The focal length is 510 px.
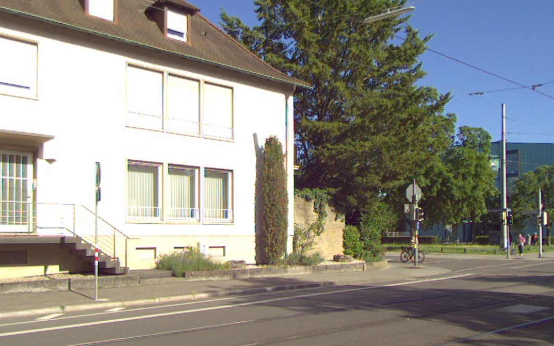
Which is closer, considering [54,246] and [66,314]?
[66,314]

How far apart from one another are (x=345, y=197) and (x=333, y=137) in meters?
2.97

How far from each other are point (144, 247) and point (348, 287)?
24.0 ft

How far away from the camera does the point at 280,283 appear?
15109 millimetres

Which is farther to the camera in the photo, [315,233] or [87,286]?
[315,233]

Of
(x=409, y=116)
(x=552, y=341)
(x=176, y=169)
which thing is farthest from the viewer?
(x=409, y=116)

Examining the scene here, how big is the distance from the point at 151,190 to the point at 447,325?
483 inches

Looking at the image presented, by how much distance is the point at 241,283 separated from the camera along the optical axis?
14.8m

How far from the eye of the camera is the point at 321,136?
27012 mm

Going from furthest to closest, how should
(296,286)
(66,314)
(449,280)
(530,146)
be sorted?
(530,146) → (449,280) → (296,286) → (66,314)

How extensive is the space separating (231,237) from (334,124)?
7.96 meters

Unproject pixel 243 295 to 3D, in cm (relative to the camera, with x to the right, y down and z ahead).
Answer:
(-83, 292, 1239)

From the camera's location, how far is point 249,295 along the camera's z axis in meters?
12.3

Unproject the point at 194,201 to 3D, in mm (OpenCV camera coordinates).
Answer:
(-3073, 1013, 18564)

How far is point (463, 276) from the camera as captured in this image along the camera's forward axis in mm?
17456

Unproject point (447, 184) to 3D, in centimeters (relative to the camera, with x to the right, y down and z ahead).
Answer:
(1472, 105, 4583)

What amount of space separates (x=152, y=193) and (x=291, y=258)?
6111mm

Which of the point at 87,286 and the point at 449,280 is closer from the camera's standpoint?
the point at 87,286

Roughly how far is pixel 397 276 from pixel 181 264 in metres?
7.69

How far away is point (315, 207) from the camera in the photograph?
2417cm

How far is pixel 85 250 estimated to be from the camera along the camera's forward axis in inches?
555

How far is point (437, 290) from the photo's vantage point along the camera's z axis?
12839 millimetres

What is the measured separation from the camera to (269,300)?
1112 centimetres
